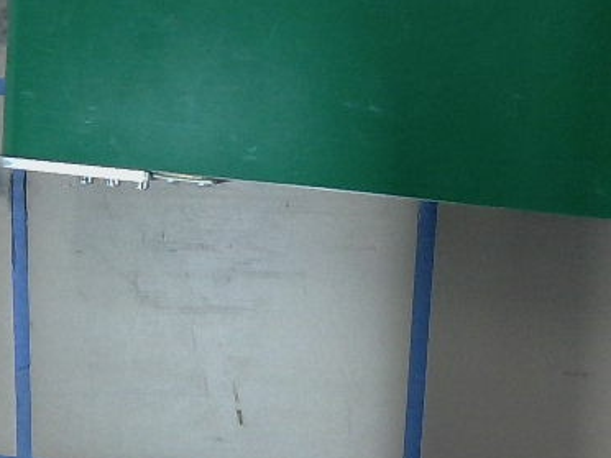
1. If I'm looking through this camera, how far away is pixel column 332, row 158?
Approx. 359 millimeters.
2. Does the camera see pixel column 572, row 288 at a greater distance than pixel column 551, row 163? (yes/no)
Yes.
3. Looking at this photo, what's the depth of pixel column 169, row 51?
Approx. 361 millimeters.
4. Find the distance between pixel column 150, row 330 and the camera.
Approx. 452 millimeters.
